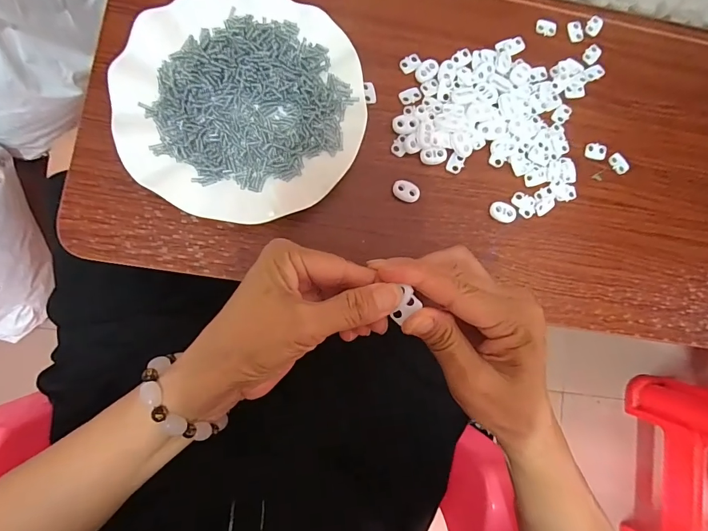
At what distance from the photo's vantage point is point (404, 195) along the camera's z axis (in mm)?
336

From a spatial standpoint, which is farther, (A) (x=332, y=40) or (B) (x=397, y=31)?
(B) (x=397, y=31)

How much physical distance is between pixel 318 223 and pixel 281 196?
0.121 feet

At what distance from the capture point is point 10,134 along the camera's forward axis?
592 mm

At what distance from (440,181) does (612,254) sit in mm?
167

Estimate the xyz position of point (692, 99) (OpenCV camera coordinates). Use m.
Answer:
(0.311, -0.153, 0.385)

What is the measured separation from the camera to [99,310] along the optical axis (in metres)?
0.399

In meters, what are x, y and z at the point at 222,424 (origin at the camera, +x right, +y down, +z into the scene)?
(-0.083, 0.100, 0.248)

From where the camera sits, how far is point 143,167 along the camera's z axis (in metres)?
0.291

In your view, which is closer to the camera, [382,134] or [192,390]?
[192,390]

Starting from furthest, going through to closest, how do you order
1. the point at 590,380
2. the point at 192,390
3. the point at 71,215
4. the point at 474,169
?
the point at 590,380 → the point at 474,169 → the point at 71,215 → the point at 192,390

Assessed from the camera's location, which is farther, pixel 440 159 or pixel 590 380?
pixel 590 380

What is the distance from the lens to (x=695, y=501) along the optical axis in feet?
2.491

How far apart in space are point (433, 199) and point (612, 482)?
2.974ft

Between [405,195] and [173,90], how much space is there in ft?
0.650

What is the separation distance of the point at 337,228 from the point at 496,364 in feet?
0.530

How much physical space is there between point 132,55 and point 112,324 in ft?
0.836

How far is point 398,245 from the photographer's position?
1.098 feet

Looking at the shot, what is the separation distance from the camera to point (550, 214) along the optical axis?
35.5 cm

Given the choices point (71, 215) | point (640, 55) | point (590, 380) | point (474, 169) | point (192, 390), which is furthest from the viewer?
point (590, 380)

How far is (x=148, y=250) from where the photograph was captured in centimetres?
30.6

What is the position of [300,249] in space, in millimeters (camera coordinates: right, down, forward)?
(-32, -9, 235)

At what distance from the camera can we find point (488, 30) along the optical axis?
368 mm
